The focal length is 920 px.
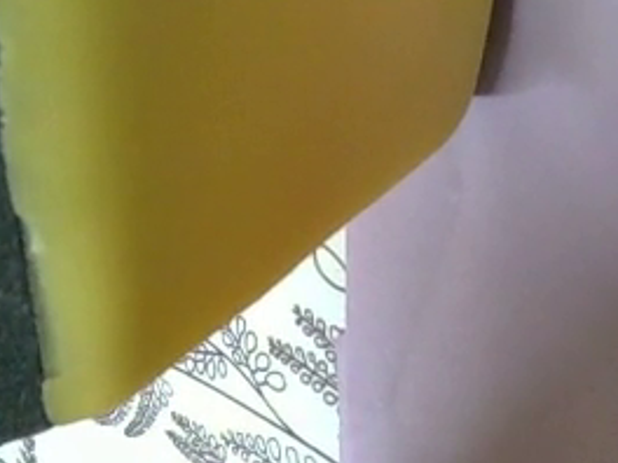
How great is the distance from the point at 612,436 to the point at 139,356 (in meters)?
0.038

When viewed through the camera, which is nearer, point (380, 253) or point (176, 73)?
point (176, 73)

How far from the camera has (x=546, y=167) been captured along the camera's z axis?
0.070 m

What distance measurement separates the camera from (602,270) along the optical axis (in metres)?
0.068

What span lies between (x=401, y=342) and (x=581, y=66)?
31mm

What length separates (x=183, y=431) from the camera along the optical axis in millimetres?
120

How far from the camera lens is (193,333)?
57 mm

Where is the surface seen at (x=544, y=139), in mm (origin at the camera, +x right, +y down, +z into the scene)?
(18, -7, 69)

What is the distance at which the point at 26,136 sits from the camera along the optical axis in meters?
0.044

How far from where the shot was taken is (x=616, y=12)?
63mm

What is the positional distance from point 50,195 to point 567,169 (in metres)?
0.039

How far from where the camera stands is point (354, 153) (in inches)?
2.45

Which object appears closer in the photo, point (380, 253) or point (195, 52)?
point (195, 52)

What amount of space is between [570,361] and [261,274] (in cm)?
2.8

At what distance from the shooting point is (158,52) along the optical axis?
1.75 inches

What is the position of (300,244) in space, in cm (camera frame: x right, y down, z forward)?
(0.0, 0.1, 6.2)

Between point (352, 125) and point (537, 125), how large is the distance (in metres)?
0.017

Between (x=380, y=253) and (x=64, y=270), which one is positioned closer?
(x=64, y=270)

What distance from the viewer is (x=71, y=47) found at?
0.138 feet

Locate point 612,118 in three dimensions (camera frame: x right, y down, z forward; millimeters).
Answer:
(22, -8, 65)
